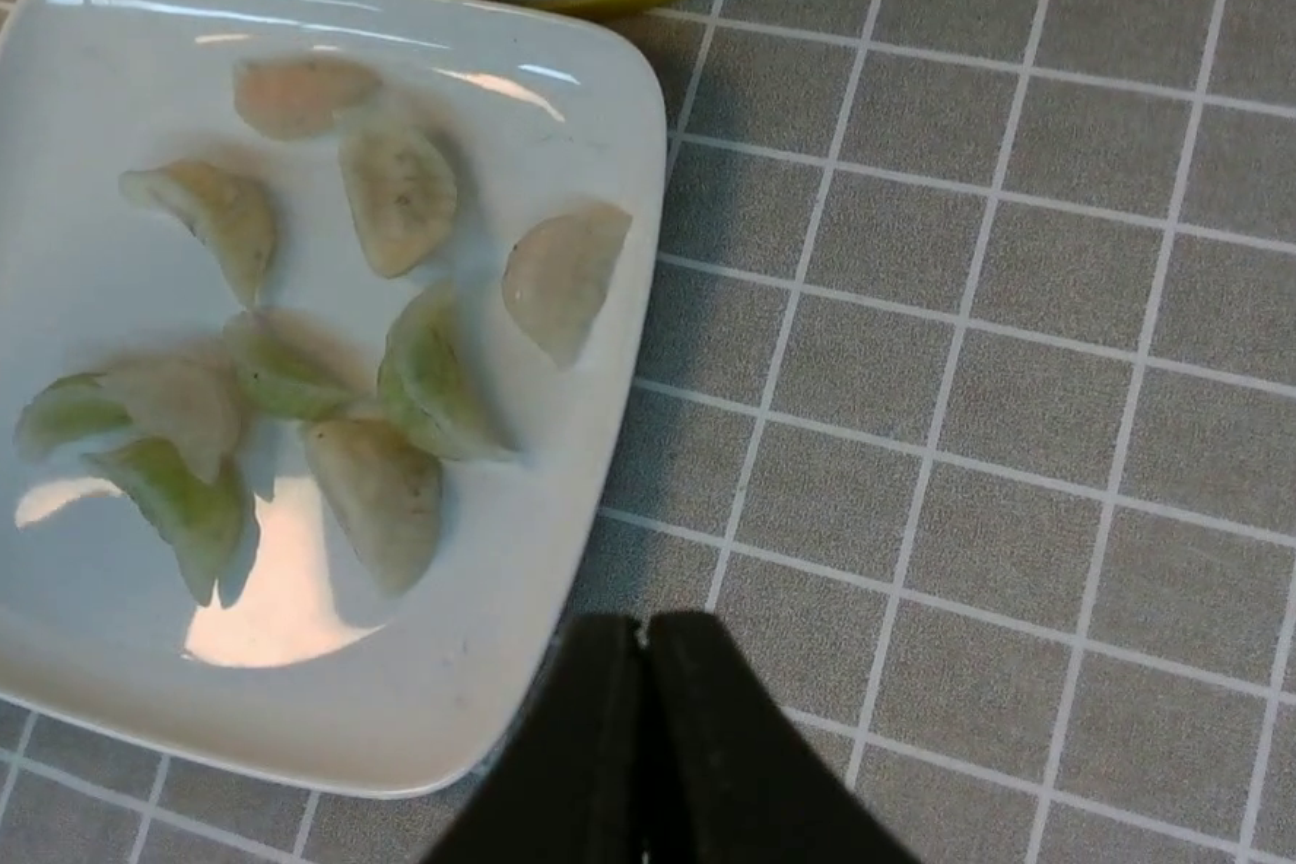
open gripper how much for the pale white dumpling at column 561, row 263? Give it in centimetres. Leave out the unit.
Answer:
2.9
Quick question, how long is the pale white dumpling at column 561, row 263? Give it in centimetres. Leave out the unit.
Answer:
4.2
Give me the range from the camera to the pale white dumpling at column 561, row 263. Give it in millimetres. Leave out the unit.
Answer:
367
